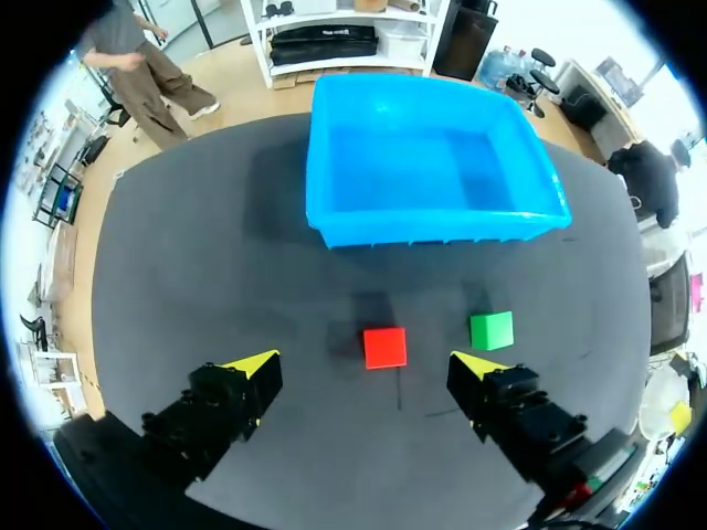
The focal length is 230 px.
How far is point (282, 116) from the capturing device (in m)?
0.240

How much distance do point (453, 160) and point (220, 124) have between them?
1600 millimetres

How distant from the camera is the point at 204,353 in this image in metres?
0.177

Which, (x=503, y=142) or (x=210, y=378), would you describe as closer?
(x=210, y=378)

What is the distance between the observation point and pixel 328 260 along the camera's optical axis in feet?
0.666

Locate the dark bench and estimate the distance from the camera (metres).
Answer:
[222, 277], 0.196 metres

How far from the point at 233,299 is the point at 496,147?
1.137 ft

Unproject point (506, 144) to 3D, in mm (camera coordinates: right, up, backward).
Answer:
(171, 152, -211)

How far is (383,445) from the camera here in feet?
0.558

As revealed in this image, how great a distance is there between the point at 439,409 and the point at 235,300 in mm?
213

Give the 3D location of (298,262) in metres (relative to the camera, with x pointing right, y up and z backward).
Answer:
(-0.058, 0.007, -0.202)

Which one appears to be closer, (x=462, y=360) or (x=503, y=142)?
(x=462, y=360)

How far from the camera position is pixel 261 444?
0.536 feet

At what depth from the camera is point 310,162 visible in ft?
0.467

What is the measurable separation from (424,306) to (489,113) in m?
0.240

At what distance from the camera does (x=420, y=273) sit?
0.665 ft

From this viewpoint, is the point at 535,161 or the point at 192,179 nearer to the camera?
the point at 535,161

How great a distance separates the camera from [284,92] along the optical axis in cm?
114.6
